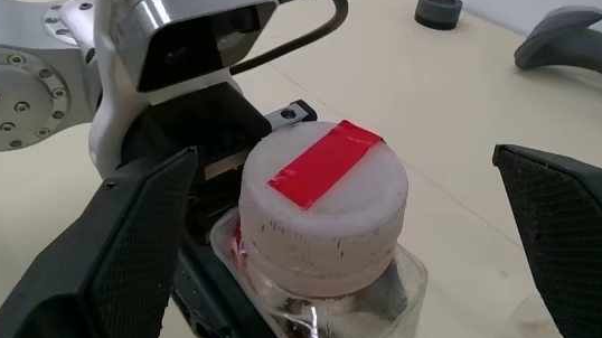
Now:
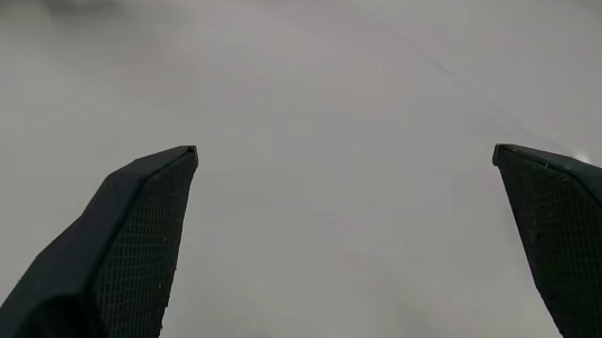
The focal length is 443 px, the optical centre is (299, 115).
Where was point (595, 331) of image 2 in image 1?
on the gripper
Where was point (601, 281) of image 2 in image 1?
on the gripper
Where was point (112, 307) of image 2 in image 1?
on the gripper
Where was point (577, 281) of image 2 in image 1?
on the gripper
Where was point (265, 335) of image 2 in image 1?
out of view
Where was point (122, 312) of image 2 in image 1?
on the gripper
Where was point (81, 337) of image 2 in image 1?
on the gripper
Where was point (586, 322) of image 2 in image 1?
on the gripper
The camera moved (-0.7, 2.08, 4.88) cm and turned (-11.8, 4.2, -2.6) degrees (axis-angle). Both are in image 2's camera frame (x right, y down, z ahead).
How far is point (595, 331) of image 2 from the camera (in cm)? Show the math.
In image 1: it moves with the camera, so can't triangulate
Depth ≈ 6.8 cm
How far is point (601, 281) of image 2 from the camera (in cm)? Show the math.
In image 1: it moves with the camera, so can't triangulate
Depth ≈ 6.7 cm
